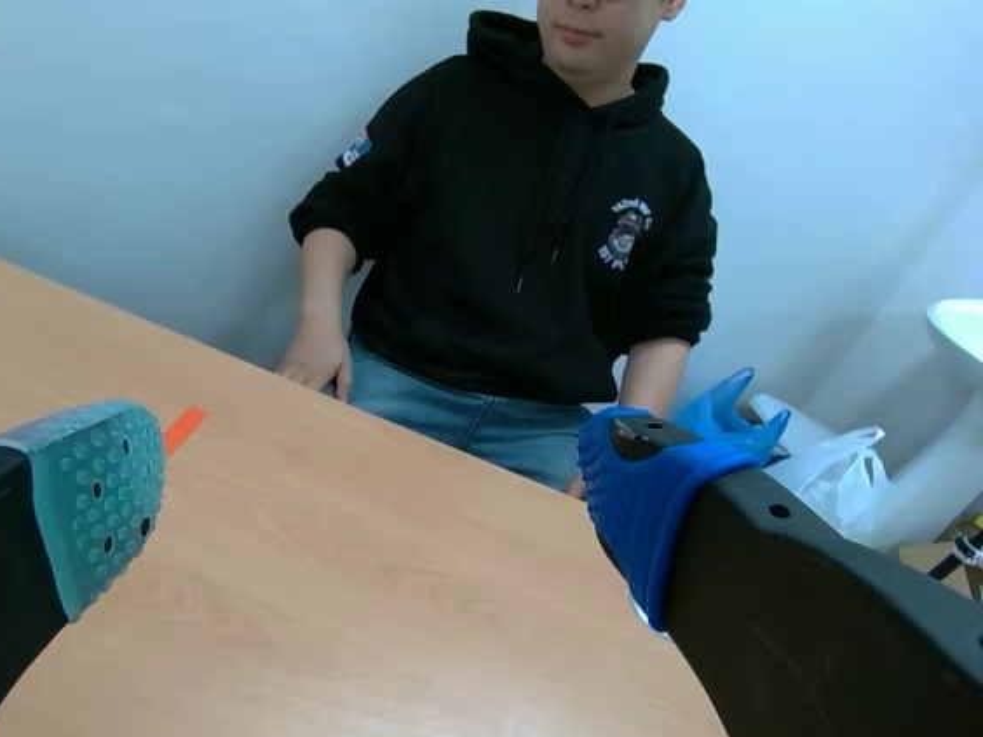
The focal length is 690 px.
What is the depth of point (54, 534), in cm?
10.1
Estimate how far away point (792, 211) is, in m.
1.632
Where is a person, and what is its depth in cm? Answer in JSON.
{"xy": [541, 209], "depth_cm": 87.0}
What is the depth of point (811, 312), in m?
1.904
